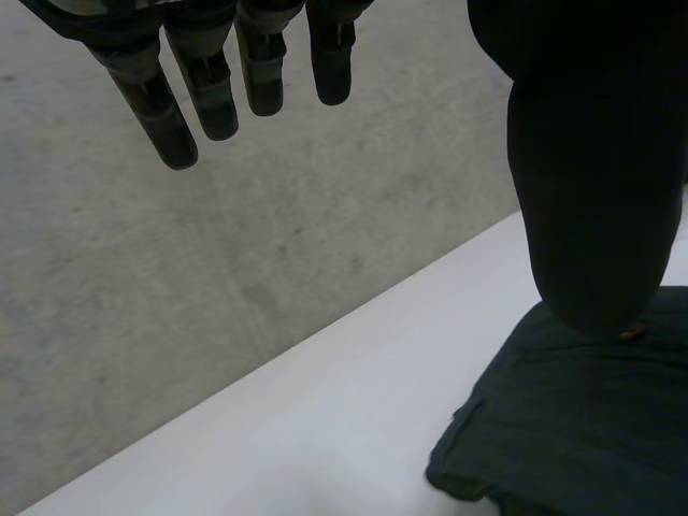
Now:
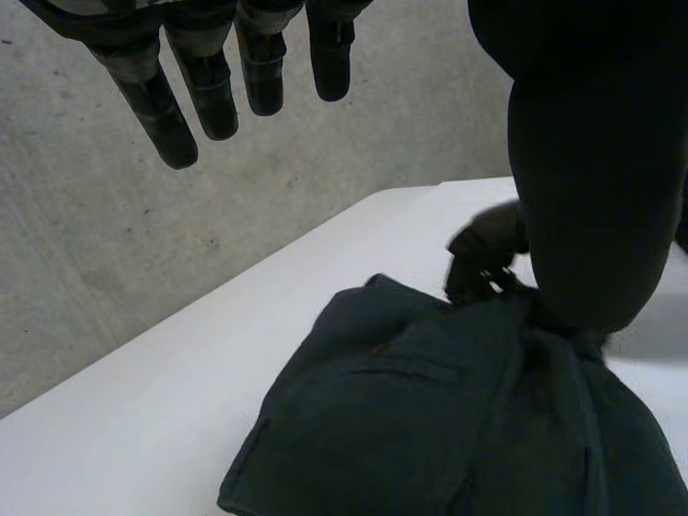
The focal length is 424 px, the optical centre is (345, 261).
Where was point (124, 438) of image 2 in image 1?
[287, 444]
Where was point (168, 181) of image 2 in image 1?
[317, 202]
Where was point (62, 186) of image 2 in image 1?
[230, 208]
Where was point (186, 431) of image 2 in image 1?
[350, 443]
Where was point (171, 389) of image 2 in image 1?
[328, 401]
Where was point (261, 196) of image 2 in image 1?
[402, 216]
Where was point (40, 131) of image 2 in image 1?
[215, 160]
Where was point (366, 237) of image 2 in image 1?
[517, 254]
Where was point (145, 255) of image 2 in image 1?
[295, 272]
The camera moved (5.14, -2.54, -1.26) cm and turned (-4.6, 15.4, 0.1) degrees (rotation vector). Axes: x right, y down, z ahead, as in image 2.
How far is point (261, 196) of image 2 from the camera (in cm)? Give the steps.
Same point in image 1: (402, 216)
Lens distortion: small
With the camera's turn undone = (402, 216) rotated by (4.6, -15.4, -0.1) degrees = (287, 181)
Parallax in x = 287 - 261 = 26 px
Pixels from centre = 287 - 345 = -58 px
Depth = (focal length × move right - pixels from centre × move ahead) / parallax = (424 × 5.14 - (-58) × (-1.26)) / 26 = (2179.36 - 73.08) / 26 = 2106.28 / 26 = 81.0 cm
